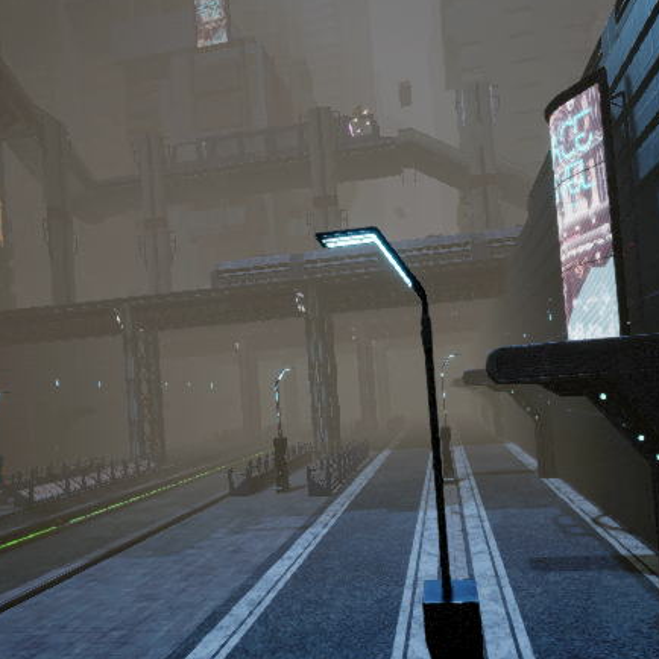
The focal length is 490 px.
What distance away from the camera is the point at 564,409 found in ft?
58.3

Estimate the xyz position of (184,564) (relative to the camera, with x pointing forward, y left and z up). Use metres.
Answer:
(13.01, 3.89, -6.41)

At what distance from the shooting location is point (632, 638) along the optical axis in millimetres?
6853

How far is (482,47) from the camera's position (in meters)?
59.4

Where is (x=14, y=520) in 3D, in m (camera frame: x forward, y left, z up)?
(23.03, 14.34, -8.89)

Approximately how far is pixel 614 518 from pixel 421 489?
8.09 meters

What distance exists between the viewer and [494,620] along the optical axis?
7965mm

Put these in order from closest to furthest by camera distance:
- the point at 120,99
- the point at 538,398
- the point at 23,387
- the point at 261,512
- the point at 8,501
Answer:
the point at 261,512 → the point at 538,398 → the point at 8,501 → the point at 23,387 → the point at 120,99

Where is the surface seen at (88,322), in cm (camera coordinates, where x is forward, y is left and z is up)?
(3692, 1697, 22)

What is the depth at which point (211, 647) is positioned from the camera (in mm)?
8212

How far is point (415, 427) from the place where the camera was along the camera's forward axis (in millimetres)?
53429

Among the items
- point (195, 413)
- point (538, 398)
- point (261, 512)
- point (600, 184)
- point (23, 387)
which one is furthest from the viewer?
point (195, 413)

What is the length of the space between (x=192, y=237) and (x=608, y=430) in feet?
193

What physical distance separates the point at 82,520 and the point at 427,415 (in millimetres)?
59168

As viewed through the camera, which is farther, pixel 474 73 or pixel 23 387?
pixel 474 73

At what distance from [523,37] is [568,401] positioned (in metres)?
56.8

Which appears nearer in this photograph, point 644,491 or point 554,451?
point 644,491

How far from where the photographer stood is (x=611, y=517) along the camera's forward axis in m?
13.3

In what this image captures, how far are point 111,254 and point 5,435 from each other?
4204 cm

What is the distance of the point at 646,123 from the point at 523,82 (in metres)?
55.4

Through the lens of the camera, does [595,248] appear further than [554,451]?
No

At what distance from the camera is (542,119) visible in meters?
56.3

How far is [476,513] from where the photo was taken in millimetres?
15069
